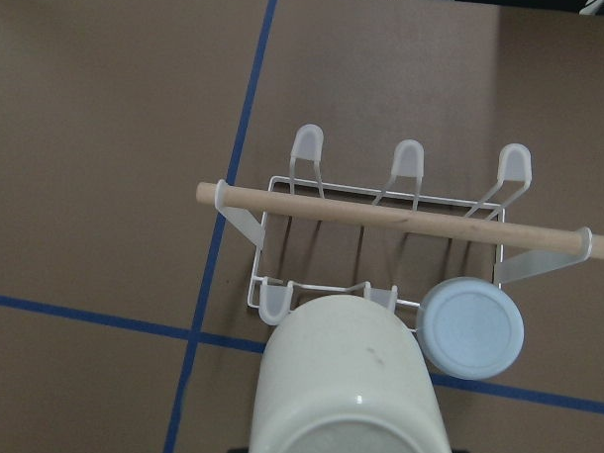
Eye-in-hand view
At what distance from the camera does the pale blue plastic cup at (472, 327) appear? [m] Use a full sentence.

The distance between the lens and the pale blue plastic cup at (472, 327) is 0.271 m.

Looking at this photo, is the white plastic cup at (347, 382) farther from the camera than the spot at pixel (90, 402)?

Nope.

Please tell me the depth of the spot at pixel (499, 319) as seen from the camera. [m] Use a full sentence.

The distance between the lens and the spot at pixel (499, 319) is 0.267 m.

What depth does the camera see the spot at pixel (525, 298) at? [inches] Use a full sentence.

From the lens, the spot at pixel (525, 298) is about 16.6 in away.

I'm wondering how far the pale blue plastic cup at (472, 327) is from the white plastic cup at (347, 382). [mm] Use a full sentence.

The distance separating the white plastic cup at (347, 382) and the pale blue plastic cup at (472, 327) is roughly 168 mm.

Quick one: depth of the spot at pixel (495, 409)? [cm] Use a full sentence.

Relative to the camera, the spot at pixel (495, 409) sits at a depth of 40.5 cm.

